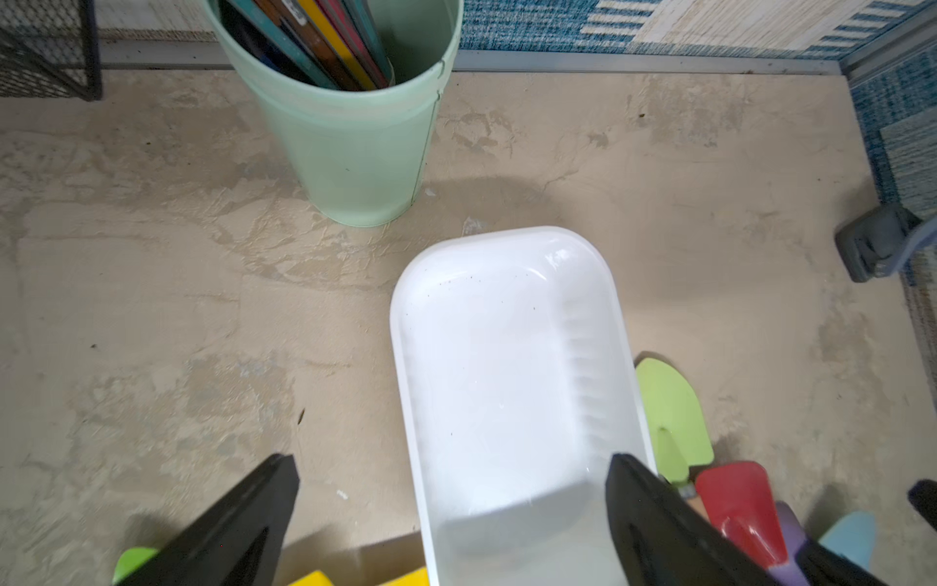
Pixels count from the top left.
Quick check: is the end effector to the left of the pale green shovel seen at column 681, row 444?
yes
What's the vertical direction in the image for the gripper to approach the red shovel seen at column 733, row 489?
down
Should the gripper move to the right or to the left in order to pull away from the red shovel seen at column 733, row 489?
left
